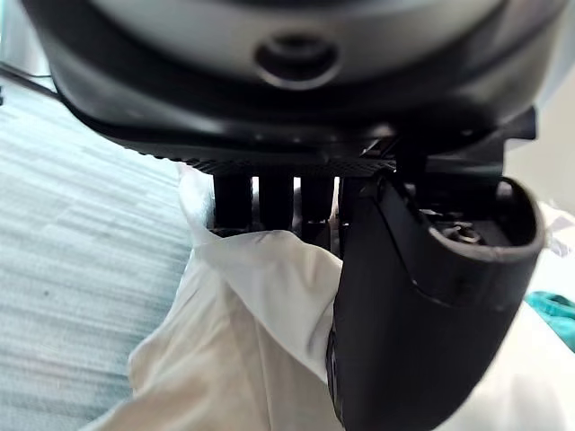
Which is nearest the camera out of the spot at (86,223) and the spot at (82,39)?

The spot at (82,39).

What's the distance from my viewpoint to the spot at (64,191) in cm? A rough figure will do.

About 103 centimetres.

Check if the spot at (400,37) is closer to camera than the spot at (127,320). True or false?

True.

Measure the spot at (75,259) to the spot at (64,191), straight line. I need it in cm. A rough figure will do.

About 38 centimetres.

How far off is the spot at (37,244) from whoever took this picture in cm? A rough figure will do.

About 80 centimetres.

